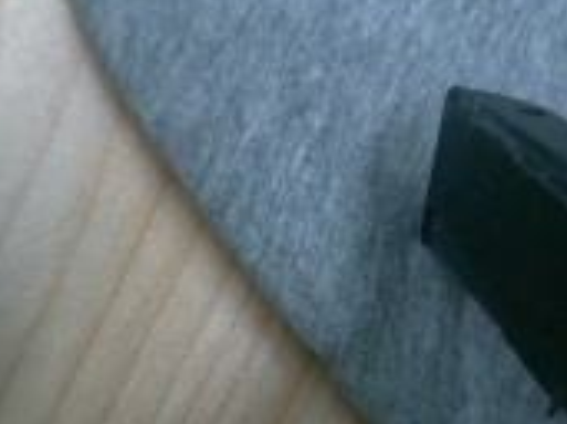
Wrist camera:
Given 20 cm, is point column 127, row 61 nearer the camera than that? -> yes
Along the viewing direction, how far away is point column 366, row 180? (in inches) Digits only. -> 4.3
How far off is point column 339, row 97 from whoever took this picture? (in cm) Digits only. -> 11.3
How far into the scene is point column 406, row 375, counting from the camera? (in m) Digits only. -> 0.104
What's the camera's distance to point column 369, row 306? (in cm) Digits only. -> 10.6
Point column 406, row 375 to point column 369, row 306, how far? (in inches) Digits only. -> 0.4
